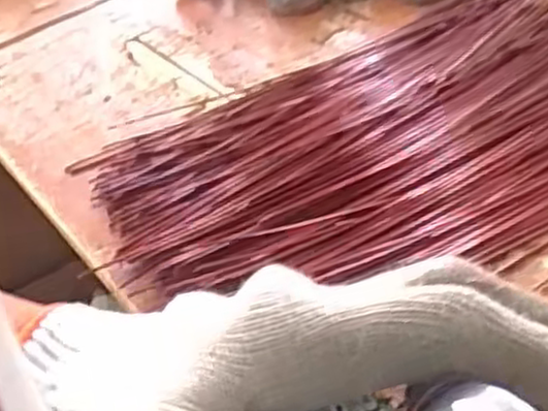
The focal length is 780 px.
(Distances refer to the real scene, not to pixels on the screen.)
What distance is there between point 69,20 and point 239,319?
0.587 m

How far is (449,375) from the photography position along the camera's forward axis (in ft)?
0.736

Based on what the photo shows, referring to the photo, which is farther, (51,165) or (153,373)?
(51,165)

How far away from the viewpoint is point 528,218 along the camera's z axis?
48.6 cm

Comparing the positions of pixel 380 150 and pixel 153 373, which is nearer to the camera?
pixel 153 373

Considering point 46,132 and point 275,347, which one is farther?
point 46,132

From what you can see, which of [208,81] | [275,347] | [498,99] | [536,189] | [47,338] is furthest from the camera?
[208,81]

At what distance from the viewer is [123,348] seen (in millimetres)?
241

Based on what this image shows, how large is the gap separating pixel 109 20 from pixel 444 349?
0.594 meters

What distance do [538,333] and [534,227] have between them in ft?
0.889

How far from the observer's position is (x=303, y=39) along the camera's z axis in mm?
666

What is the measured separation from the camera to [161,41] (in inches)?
27.18

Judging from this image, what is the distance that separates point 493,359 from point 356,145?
324 mm

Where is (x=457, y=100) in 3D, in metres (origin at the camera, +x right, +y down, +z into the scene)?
(0.128, -0.074, 0.564)

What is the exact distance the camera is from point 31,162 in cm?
58.1

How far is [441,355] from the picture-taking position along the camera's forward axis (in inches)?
8.75

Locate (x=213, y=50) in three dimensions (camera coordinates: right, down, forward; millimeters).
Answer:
(-53, -135, 668)

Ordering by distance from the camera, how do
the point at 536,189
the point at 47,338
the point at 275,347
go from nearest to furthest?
the point at 275,347
the point at 47,338
the point at 536,189

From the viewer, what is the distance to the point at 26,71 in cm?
67.6

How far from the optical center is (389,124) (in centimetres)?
54.8

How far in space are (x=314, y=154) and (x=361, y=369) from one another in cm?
32.1

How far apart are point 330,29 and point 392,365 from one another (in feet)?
1.620

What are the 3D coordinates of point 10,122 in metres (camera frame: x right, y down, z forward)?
(-0.219, -0.069, 0.628)
